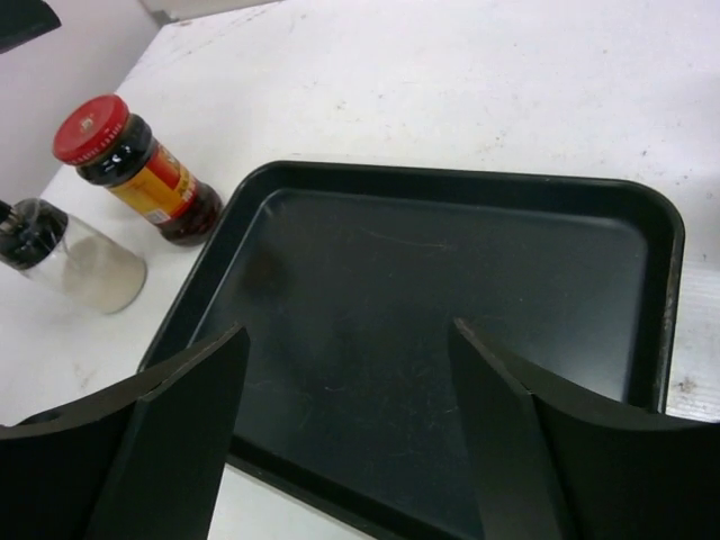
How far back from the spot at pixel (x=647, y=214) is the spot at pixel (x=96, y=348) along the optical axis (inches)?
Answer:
Roughly 5.6 inches farther from the camera.
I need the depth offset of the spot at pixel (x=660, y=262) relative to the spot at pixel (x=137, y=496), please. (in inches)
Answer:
6.8 inches more distance.
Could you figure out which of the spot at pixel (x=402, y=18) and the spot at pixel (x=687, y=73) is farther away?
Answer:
The spot at pixel (x=402, y=18) is the farther one.
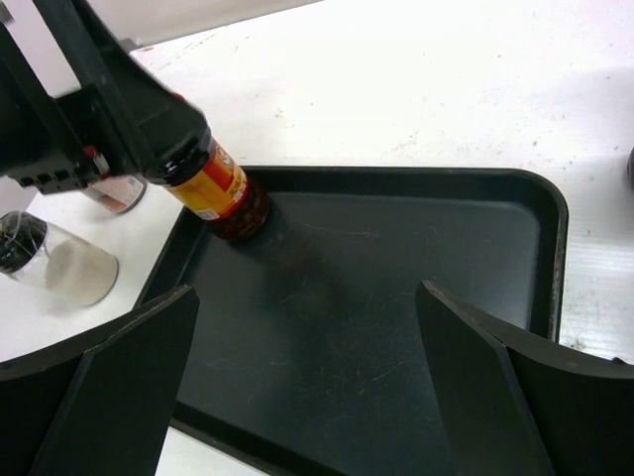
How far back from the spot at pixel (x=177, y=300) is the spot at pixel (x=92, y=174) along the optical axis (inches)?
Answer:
Roughly 3.5 inches farther from the camera.
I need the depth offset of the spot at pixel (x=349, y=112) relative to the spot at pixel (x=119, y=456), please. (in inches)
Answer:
12.5 inches more distance.
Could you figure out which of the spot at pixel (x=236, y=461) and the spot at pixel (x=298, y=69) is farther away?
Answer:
The spot at pixel (x=298, y=69) is the farther one.
